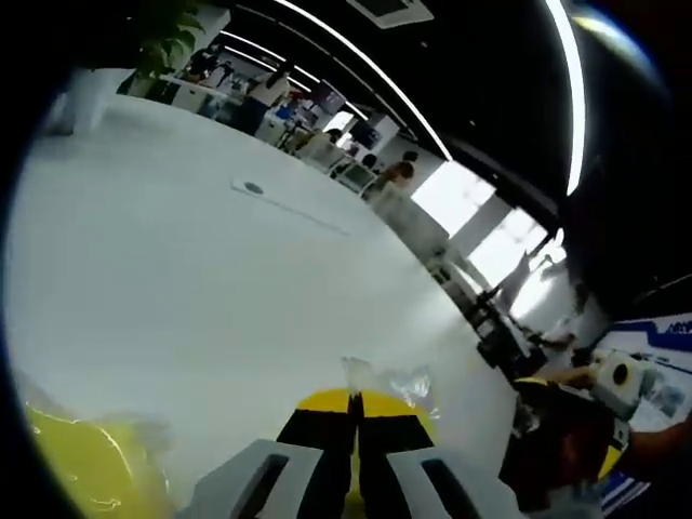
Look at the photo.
**Question:** farther from camera: pixel (354, 150) than pixel (439, 191)?
**Answer:** No.

**Question:** Depth of pixel (260, 123) from the viewer in feet? Digits only.
**Answer:** 6.2

**Question:** What's the depth of pixel (398, 96) in this frame in feet? Digits only.
**Answer:** 12.3

**Question:** If I'm looking through this camera, how far away is pixel (214, 336) in feet? Digits only.
**Answer:** 0.5

**Question:** Between pixel (215, 375) and pixel (463, 230), what's closest to the camera?
**Answer:** pixel (215, 375)

